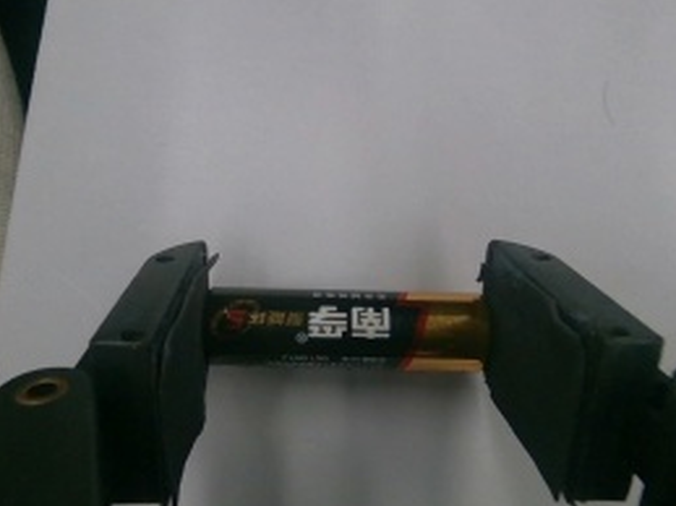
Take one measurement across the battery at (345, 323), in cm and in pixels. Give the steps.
Real span ≈ 1.3 cm
Opposite edges: (345, 366), (346, 293)
Span in the image = √((346 − 345)² + (366 − 293)²) = 73 px
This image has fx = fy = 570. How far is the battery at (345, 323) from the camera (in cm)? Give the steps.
Distance from the camera = focal length × real span ÷ span in the image = 570 × 1.3 ÷ 73 = 10.2 cm
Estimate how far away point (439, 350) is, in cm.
9.6
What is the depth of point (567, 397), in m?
0.069
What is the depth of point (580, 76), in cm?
13.1
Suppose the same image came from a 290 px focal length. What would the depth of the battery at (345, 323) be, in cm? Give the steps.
Distance from the camera = focal length × real span ÷ span in the image = 290 × 1.3 ÷ 73 = 5.2 cm
